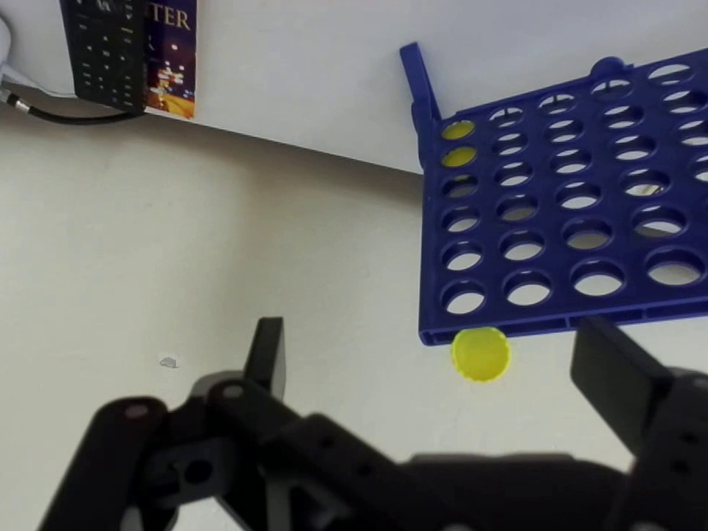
Straight-line distance, the yellow disc located at (481, 356) to the blue game board located at (611, 193)?
1: 3.7 centimetres
2: 12.0 centimetres
3: 6.7 centimetres
=> 2: 12.0 centimetres
does the yellow disc located at (481, 356) sit further than 20 centimetres away from the lens
1: Yes
2: No
=> 1: Yes
Determine whether the point at (591, 328) is positioned farther from the camera than the blue game board located at (611, 193).
1: Yes
2: No
=> 2: No
Distance of the point at (443, 235) from the lens?
1: 55.2 centimetres
2: 21.1 centimetres
3: 34.1 centimetres
4: 89.4 centimetres
=> 3: 34.1 centimetres
Need depth of the point at (96, 393) from the camera.
1: 37.9 centimetres
2: 79.9 centimetres
=> 1: 37.9 centimetres
The point at (234, 252) is how far from the point at (622, 127)?
1: 31.9 centimetres
2: 14.7 centimetres
=> 1: 31.9 centimetres
